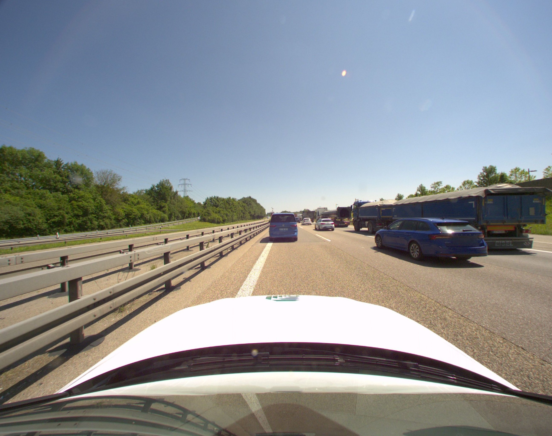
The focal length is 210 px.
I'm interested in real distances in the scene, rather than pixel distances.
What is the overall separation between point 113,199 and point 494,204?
66036mm

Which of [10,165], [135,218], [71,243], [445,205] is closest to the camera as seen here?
[445,205]

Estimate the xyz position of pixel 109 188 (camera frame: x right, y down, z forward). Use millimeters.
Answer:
(-46394, -7476, 56197)

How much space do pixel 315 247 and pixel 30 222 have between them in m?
43.2

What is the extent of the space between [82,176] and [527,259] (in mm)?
61006

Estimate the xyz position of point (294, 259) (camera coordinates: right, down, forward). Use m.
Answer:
(0.53, 1.55, 7.61)

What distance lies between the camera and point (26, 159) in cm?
3558

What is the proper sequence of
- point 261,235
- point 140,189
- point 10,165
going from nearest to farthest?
point 261,235, point 10,165, point 140,189

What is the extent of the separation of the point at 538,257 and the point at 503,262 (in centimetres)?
198

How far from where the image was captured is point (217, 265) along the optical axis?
679 cm

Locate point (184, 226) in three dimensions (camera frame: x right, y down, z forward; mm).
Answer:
(-28200, 2846, 61399)

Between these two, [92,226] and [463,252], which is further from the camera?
[92,226]

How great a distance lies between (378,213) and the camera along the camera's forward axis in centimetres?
1715

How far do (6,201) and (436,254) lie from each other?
4688cm

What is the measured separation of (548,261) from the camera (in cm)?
652

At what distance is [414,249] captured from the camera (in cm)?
715

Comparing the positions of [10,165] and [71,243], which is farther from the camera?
[10,165]

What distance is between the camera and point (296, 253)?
28.9 ft

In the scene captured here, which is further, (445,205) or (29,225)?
(29,225)

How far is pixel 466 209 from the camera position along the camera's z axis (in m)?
9.00

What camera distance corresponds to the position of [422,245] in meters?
6.78

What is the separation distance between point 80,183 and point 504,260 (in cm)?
5903

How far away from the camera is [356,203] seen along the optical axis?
74.6ft
